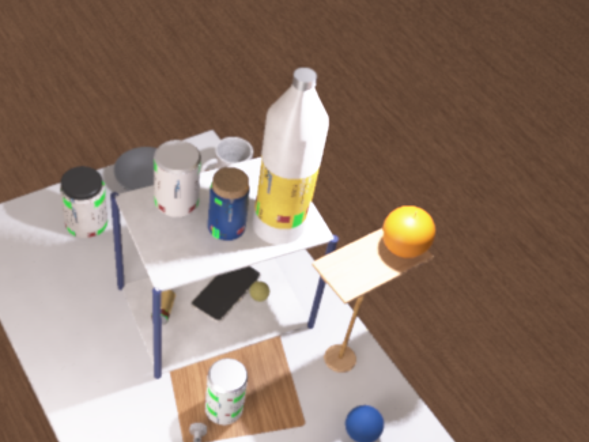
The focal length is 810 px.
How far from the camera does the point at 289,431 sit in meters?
1.394

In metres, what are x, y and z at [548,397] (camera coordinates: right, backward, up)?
(0.756, -2.447, -0.527)

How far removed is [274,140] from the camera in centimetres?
116.7

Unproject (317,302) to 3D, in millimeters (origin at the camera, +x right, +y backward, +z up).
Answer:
(42, -1473, -148)

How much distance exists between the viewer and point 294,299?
5.157 feet

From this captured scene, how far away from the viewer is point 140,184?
171.9 centimetres

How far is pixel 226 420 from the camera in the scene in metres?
1.369

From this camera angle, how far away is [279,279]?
62.97 inches

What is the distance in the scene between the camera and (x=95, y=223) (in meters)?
1.584

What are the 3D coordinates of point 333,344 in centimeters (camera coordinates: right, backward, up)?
(7.4, -151.5, -23.1)

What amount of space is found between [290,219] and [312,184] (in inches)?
2.81

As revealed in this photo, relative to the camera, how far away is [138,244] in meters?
1.288

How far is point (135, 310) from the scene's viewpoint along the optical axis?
1.508 meters

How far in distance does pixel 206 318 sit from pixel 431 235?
19.11 inches

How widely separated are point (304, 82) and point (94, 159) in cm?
187.7
